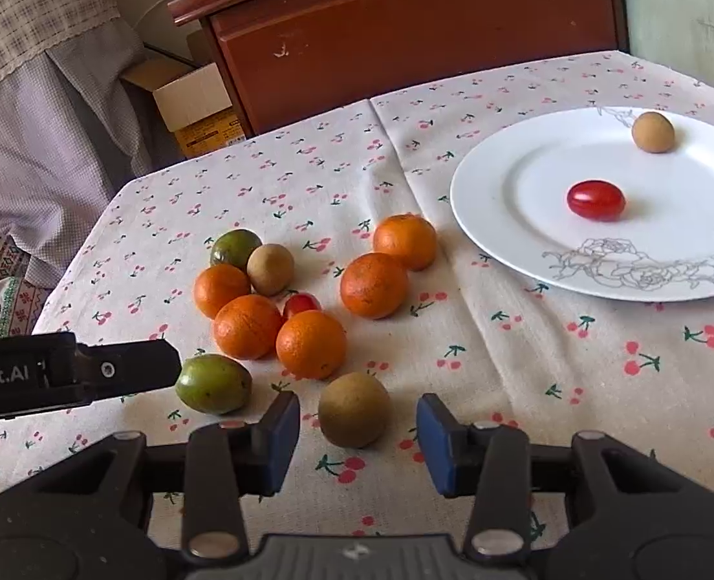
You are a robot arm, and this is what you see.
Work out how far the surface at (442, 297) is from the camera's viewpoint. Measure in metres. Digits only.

0.216

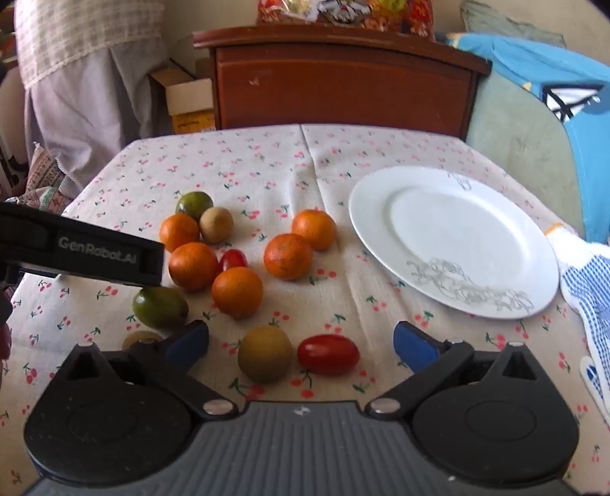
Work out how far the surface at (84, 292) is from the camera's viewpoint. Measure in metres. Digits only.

0.166

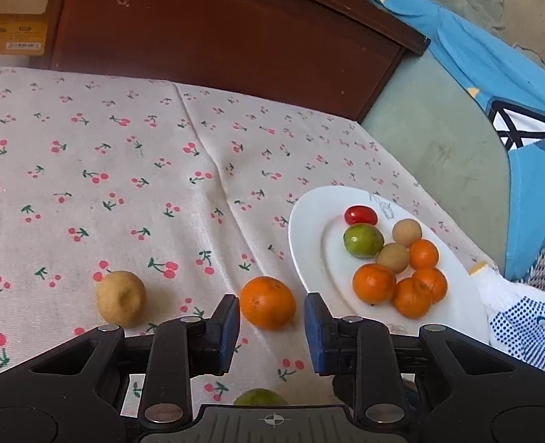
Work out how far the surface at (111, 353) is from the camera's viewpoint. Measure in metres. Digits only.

0.081

